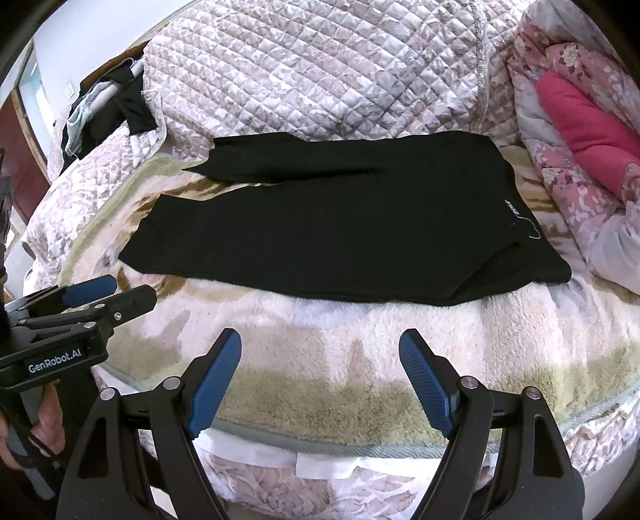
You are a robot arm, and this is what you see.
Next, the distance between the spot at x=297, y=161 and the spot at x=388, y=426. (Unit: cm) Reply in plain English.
The spot at x=388, y=426 lies at a distance from the spot at x=297, y=161 of about 37.0 centimeters.
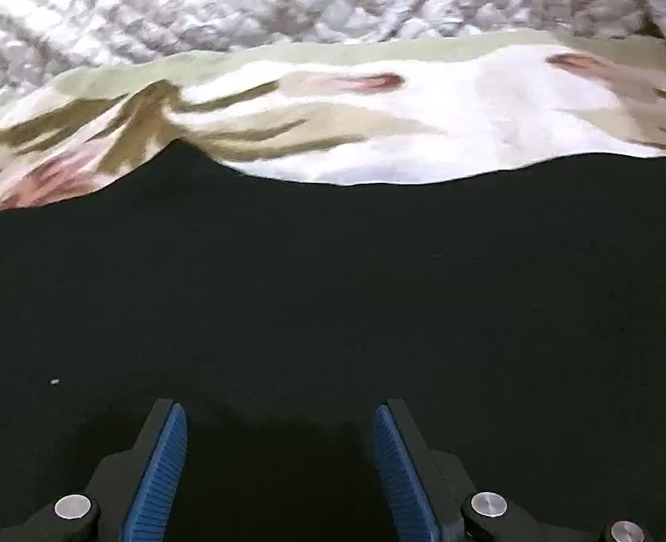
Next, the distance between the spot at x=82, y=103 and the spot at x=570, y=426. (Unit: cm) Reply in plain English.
The spot at x=570, y=426 lies at a distance from the spot at x=82, y=103 of about 49.4 centimeters.
